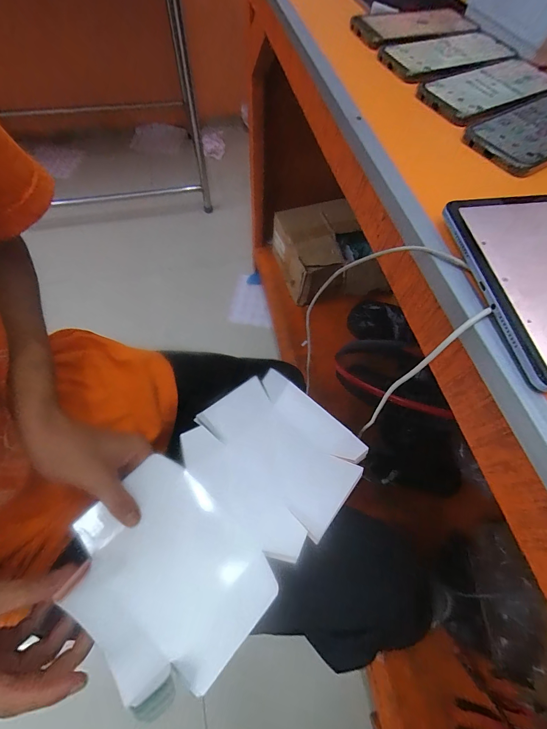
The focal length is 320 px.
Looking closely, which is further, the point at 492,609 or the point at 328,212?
the point at 328,212

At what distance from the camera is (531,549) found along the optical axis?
208 mm

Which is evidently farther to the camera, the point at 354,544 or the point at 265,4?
the point at 354,544

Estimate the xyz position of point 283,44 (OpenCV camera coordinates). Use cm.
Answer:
(1.4, -46.1, 45.5)

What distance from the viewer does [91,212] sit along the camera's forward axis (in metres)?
1.245

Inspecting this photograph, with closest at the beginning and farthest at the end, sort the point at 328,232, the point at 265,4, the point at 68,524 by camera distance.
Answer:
1. the point at 68,524
2. the point at 265,4
3. the point at 328,232

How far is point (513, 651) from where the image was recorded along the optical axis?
1.884ft

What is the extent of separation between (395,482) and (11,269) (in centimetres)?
85.7

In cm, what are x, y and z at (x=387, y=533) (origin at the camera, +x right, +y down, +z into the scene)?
(27.7, 41.0, 76.3)

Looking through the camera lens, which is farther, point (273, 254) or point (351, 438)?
point (273, 254)

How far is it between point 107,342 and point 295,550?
0.358 meters

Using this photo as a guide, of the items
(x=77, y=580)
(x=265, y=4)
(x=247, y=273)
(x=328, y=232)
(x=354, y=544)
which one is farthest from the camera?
(x=247, y=273)

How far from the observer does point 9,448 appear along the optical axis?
0.303 meters

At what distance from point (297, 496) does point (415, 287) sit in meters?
0.241

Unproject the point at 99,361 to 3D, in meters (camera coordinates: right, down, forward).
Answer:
(-0.230, -0.004, 0.417)

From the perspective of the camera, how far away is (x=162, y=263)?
1.242 metres

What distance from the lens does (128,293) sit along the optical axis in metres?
1.195

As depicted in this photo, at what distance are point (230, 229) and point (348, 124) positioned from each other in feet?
3.621

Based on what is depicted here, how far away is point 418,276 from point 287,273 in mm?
809

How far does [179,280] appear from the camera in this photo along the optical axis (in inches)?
49.11

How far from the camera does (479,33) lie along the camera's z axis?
401 millimetres

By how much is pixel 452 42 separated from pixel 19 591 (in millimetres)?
733

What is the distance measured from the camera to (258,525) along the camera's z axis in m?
0.316
